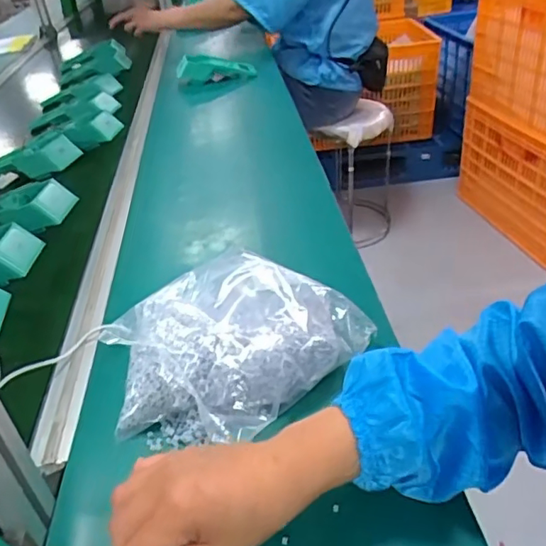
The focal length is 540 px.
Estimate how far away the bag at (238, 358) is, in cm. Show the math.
Opposite edges: (116, 437), (324, 284)
Real span ≈ 24.3 cm
Span in pixels = √((324 - 116)² + (437 - 284)²) = 258 px
Distance from the camera = focal length · real span / span in pixels = 540 · 24.3 / 258 = 50.9 cm
